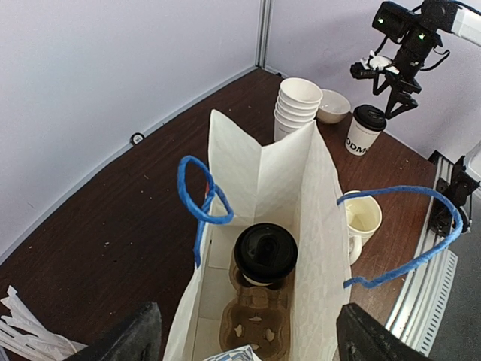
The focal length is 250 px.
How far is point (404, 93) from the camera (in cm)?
41.2
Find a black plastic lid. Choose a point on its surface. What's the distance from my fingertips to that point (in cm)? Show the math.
Where the fingertips would meet: at (249, 319), depth ~ 9.3 cm
Black plastic lid: at (266, 248), depth ~ 34.6 cm
Forward = object depth - fingertip depth = 34.6 - 9.3 = 25.3 cm
Right of the fingertips ~ 2.6 cm
Down from the fingertips ~ 3.1 cm
Straight-line distance = sqrt(forward**2 + right**2 + down**2) = sqrt(25.3**2 + 2.6**2 + 3.1**2) = 25.6 cm
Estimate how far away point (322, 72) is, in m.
0.780
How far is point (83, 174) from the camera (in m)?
0.544
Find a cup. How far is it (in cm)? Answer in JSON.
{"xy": [368, 123], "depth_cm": 53.1}
